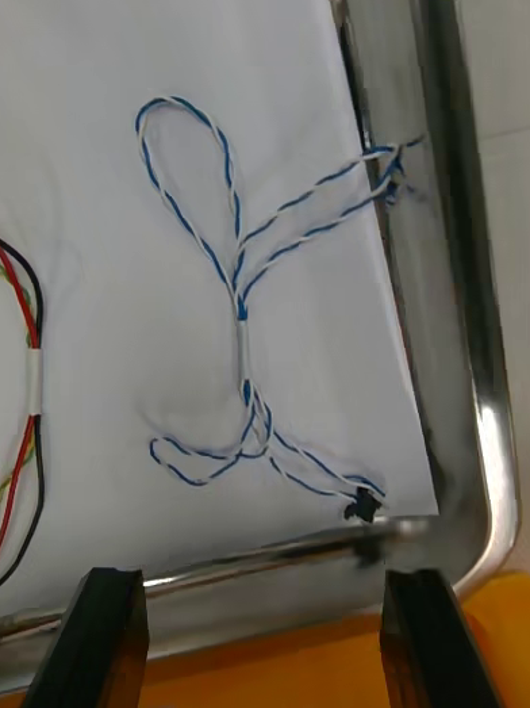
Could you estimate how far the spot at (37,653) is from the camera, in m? 0.206
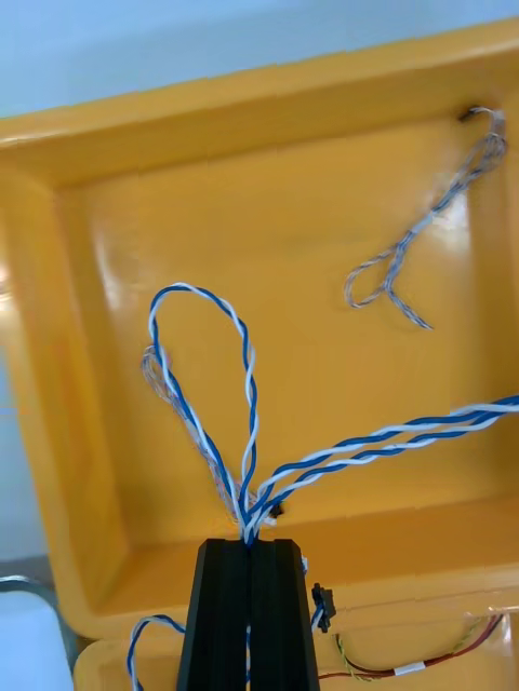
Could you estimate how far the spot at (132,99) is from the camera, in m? 0.223
